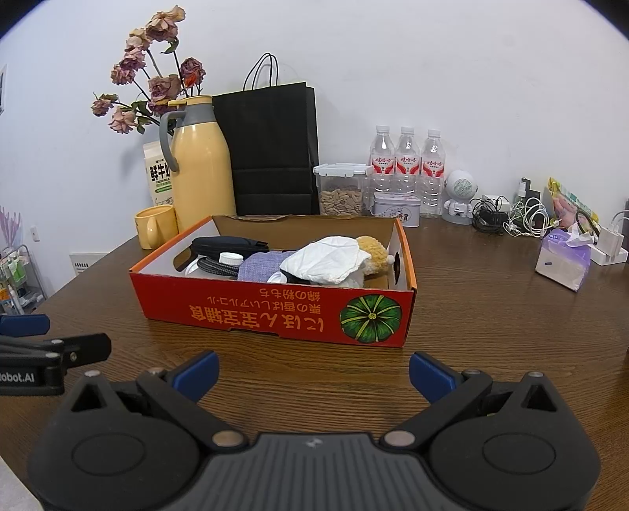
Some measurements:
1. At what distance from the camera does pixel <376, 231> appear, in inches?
About 18.2 inches.
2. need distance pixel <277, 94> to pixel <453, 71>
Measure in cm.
~44.6 centimeters
